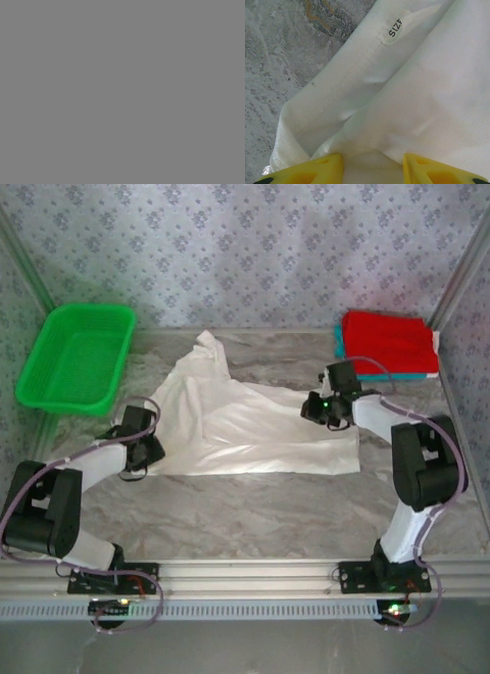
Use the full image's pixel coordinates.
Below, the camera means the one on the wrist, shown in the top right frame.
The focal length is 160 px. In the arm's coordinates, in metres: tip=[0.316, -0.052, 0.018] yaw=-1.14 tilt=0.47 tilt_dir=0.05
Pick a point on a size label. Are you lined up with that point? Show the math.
Size label: at (395, 31)
Going straight down, the gripper lands at: (371, 161)
Gap right in the image ≈ 0.013 m
Gap up in the image ≈ 0.074 m
Image right, in the arm's axes = (cos(yaw), sin(yaw)) = (cos(-1.14), sin(-1.14)) = (0.418, -0.909)
Image up, in the arm's axes = (-sin(yaw), cos(yaw)) = (0.909, 0.418)
Move = gap right × image right + gap up × image up = 0.013 × (0.418, -0.909) + 0.074 × (0.909, 0.418) = (0.073, 0.019) m
Target = tip + move = (0.316, -0.052) + (0.073, 0.019) = (0.389, -0.033) m
Distance to move = √(0.073² + 0.019²) = 0.075 m
Lined up (within 0.02 m)? 0.075 ≥ 0.02, so no
